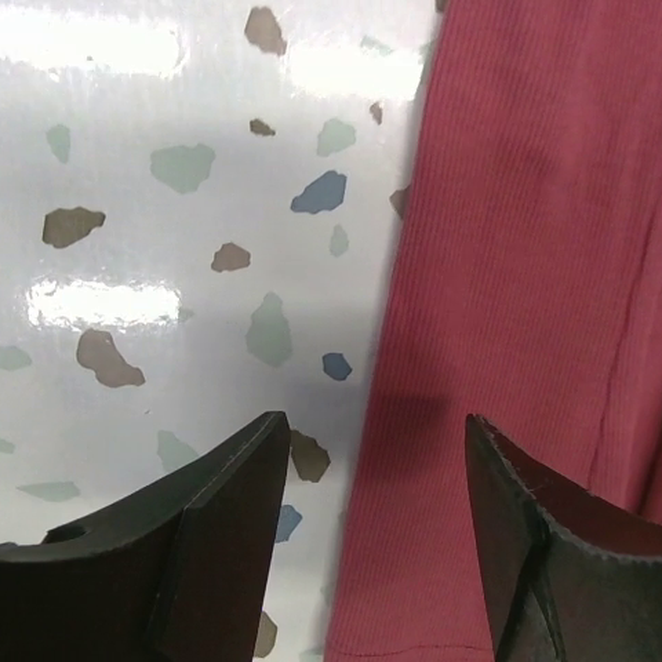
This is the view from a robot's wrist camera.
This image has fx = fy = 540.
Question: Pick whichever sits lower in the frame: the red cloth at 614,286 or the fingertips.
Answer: the fingertips

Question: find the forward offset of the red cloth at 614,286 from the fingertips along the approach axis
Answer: about 43 mm

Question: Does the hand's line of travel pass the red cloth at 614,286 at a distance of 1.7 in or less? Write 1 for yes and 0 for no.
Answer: 0

